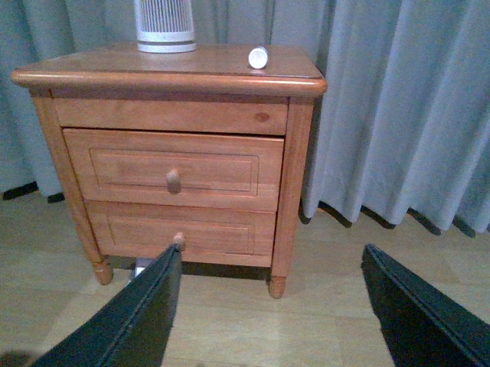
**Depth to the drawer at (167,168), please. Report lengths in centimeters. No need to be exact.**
55 centimeters.

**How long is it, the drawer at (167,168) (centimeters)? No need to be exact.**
38 centimeters.

